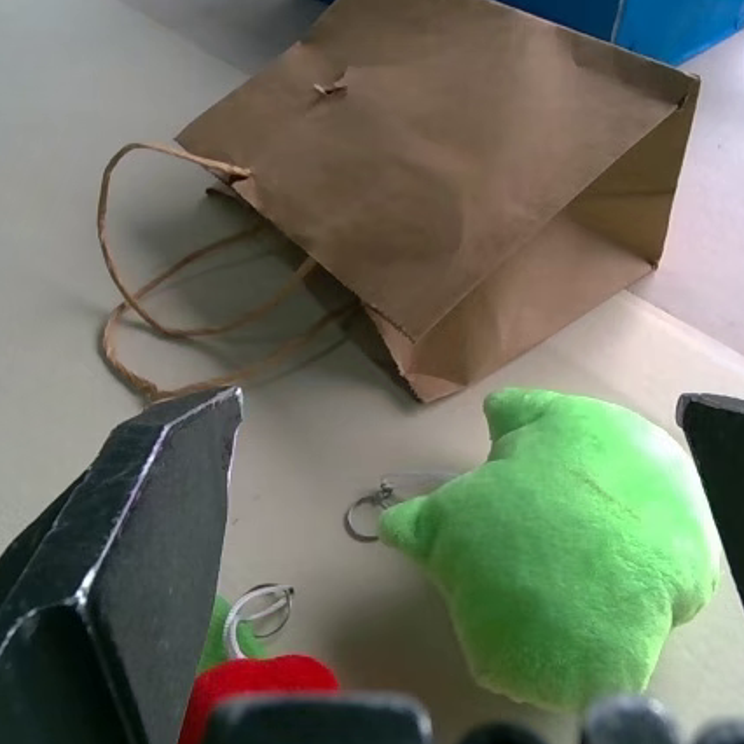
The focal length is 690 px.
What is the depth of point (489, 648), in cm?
17.4
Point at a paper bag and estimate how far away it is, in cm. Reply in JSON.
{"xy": [470, 158], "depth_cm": 27.7}
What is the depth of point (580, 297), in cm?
31.0
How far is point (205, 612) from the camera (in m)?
0.08
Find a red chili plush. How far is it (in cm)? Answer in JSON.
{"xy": [290, 673], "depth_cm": 17.0}
